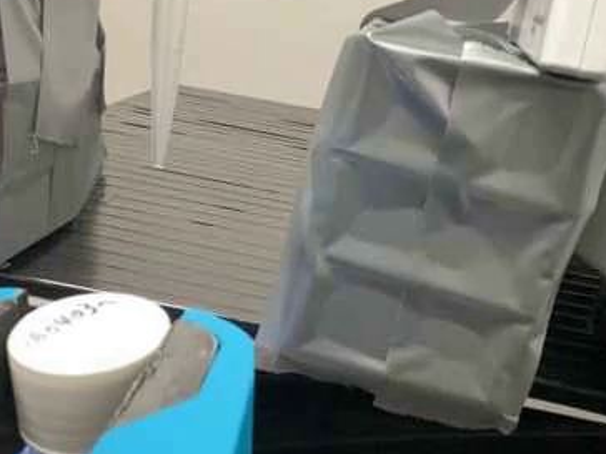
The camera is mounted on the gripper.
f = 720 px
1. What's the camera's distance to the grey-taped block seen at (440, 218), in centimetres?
22.8 cm
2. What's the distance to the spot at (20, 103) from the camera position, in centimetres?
28.1 cm
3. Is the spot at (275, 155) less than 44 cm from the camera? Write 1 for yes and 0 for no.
0
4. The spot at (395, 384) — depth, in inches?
9.9 in
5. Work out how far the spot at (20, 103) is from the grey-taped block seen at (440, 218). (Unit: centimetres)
16.5 cm
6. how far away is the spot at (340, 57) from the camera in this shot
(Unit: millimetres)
222 mm
